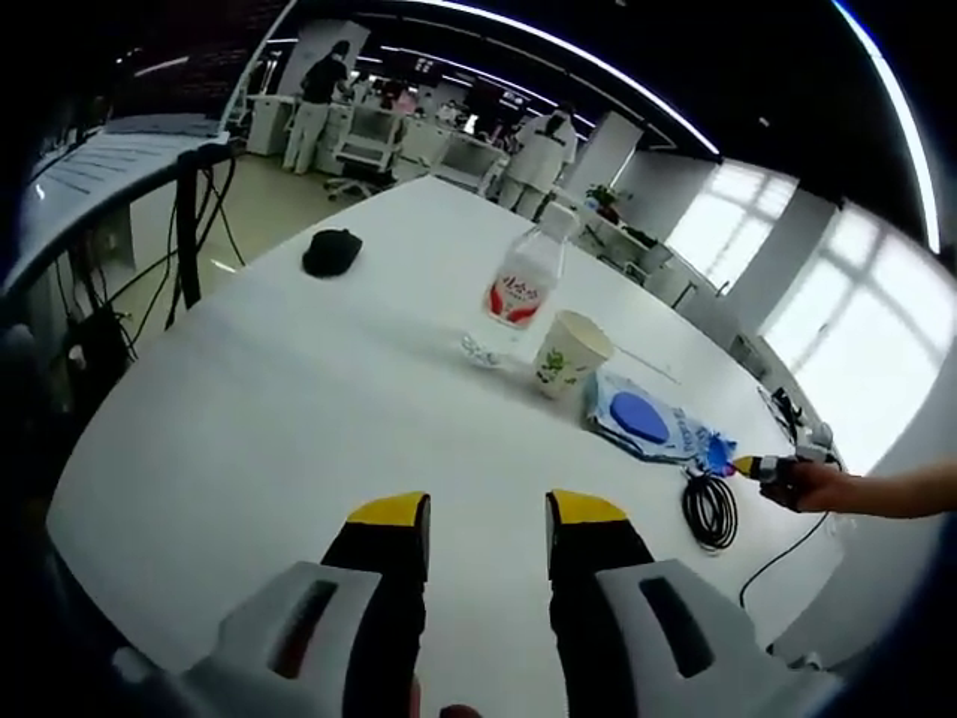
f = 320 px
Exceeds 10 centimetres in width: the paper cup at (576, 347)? nope
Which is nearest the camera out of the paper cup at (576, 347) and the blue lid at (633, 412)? the paper cup
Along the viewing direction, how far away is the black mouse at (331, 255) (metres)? roughly 0.318 metres
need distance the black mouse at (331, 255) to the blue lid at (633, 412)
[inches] roughly 16.6 inches
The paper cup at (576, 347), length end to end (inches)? roughly 3.6 inches
